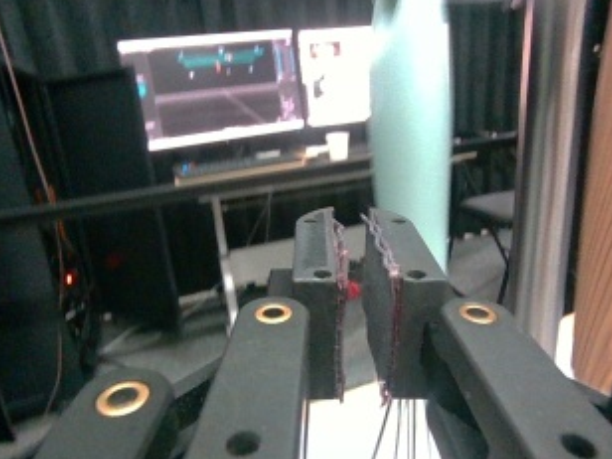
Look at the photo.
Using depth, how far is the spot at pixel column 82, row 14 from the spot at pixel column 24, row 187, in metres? 0.83 meters
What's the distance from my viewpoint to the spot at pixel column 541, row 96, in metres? 0.14 meters
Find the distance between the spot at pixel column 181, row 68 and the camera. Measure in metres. 1.41 meters
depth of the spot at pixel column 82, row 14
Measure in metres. 1.65 meters
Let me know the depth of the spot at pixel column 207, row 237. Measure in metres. 1.98 meters
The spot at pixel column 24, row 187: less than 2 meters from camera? Yes
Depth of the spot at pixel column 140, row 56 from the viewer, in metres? 1.36 meters
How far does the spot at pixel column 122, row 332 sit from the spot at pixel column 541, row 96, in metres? 2.01 meters
